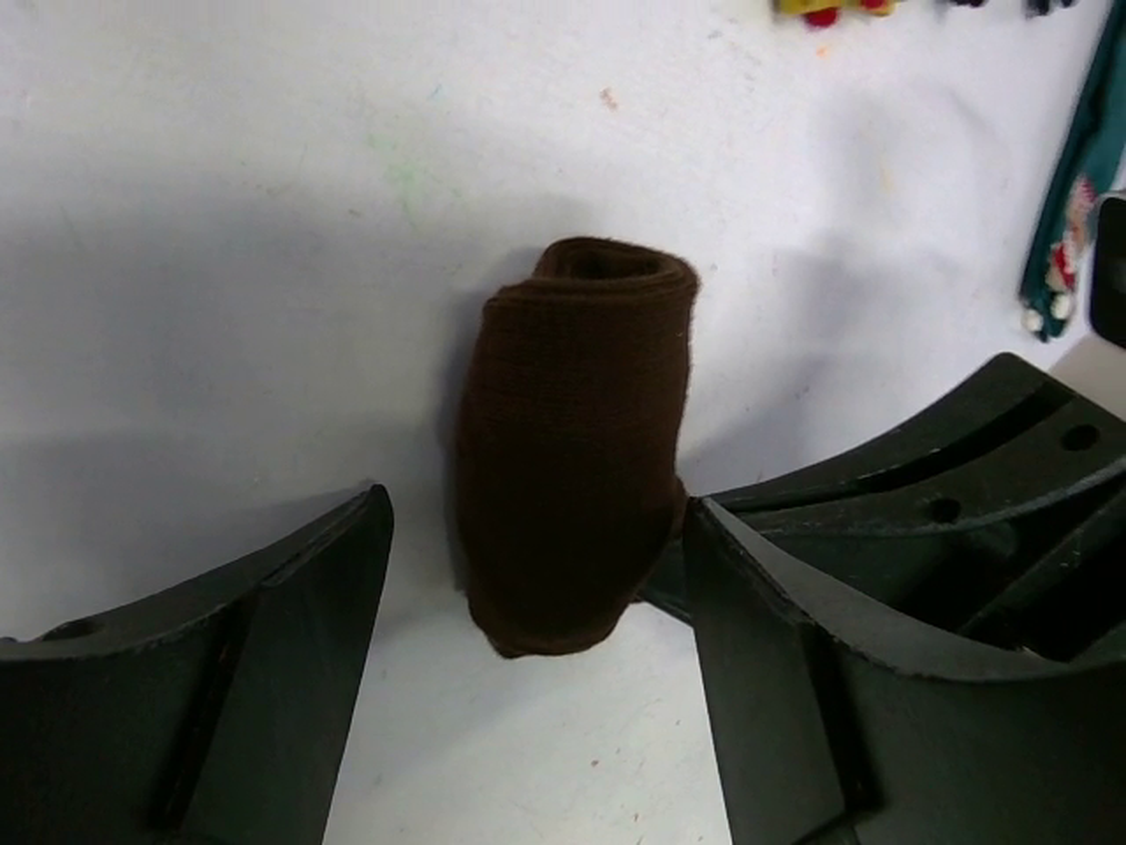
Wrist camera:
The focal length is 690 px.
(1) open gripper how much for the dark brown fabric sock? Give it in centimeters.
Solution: Around 4.6 cm across.
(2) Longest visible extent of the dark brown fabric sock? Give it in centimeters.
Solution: 9.2 cm or so.
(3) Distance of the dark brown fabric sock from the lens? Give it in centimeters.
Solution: Its depth is about 13.0 cm.
